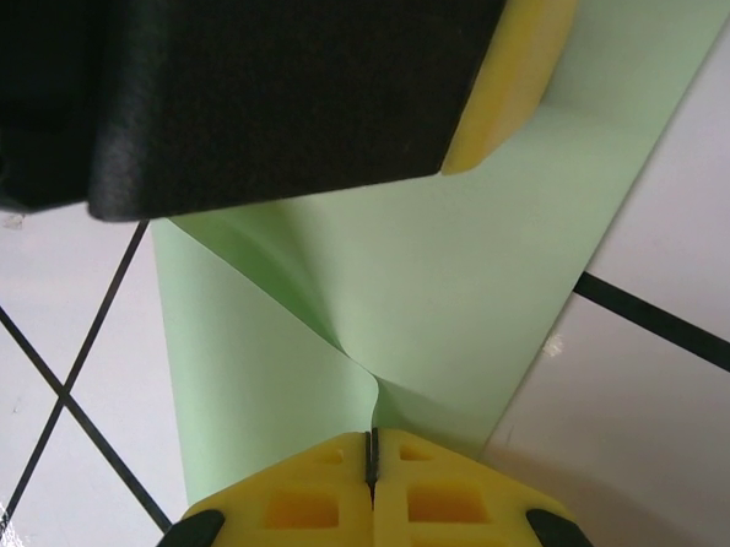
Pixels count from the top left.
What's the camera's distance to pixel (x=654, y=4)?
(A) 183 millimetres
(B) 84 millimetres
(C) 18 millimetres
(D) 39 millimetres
B

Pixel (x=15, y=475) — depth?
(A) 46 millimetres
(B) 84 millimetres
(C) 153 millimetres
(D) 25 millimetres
C

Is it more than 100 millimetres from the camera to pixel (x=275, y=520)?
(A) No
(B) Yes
A

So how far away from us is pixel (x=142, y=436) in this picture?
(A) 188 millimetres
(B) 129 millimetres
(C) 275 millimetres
B

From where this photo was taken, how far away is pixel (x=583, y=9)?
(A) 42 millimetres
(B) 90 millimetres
B

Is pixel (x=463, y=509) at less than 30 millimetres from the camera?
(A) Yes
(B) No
B

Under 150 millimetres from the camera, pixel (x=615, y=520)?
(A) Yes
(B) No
A

